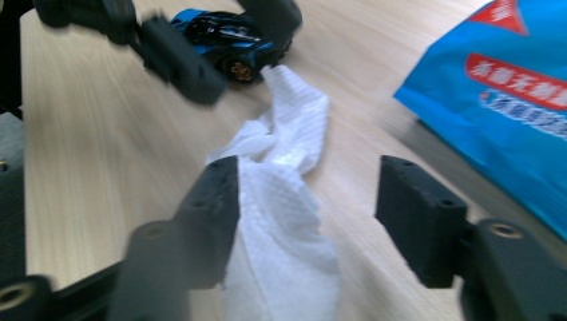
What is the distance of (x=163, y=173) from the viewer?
0.190 metres

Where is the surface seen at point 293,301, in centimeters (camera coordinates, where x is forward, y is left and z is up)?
(12.2, -0.4, -5.9)

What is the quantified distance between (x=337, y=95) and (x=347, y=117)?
0.074 ft

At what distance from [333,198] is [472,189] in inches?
2.75

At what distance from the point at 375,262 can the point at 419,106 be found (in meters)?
0.084

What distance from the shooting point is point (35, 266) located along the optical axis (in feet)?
0.536

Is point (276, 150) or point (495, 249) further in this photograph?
point (276, 150)

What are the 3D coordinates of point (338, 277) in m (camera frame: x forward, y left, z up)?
(0.128, -0.025, -0.052)

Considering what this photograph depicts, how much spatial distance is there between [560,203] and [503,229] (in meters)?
0.066

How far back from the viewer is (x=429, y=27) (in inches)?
9.32

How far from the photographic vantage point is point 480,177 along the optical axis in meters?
0.149

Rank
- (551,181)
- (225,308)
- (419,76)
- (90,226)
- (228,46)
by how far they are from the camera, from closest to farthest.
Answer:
(551,181) < (225,308) < (419,76) < (90,226) < (228,46)

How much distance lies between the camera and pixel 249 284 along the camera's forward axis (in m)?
0.124

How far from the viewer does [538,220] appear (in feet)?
0.432

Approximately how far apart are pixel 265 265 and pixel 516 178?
10.9cm

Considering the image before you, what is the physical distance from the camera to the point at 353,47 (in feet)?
0.779

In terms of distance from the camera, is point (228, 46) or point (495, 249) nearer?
point (495, 249)

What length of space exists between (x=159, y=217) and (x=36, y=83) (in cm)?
24.7

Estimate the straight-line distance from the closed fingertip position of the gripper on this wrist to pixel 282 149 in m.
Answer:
0.059

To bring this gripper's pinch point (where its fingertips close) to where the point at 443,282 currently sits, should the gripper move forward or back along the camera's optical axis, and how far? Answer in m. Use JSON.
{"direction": "back", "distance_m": 0.038}

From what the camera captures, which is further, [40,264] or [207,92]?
[40,264]

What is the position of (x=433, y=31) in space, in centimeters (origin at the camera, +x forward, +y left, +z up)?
(23.2, -12.2, 10.4)

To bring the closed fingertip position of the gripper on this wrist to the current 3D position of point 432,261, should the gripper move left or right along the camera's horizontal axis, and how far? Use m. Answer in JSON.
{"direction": "right", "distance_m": 0.028}

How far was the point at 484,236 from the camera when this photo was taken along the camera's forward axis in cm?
6.2

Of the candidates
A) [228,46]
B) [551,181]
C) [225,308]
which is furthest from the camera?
[228,46]

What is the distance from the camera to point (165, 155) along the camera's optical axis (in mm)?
200

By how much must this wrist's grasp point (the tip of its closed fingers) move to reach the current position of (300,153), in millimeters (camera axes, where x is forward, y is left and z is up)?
(50, -1, 10)
